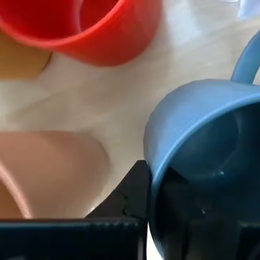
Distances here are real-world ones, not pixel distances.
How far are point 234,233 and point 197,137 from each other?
10.7cm

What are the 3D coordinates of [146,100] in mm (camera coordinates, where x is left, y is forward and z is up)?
(-13, 194, 25)

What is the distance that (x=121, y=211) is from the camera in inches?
2.43

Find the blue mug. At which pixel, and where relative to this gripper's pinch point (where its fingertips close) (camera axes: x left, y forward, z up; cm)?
(247, 145), offset (-5.8, 2.9, 1.1)

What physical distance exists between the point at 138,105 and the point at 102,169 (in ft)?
0.20

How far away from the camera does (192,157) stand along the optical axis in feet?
0.47

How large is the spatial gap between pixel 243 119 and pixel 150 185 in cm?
8.5

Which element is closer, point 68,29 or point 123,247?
point 123,247

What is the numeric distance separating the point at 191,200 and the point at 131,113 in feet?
0.44

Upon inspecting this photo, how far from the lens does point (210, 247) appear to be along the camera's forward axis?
4.8 cm

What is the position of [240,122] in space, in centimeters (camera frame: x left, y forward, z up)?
(-6.6, 13.7, 0.4)

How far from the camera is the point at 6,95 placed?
0.22m

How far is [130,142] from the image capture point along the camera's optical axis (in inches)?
7.83

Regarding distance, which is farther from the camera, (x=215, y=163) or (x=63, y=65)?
(x=63, y=65)

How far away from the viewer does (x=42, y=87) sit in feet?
0.70

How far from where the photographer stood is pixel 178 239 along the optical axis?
68mm

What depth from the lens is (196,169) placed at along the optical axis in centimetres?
14.6

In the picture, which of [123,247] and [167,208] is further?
[167,208]
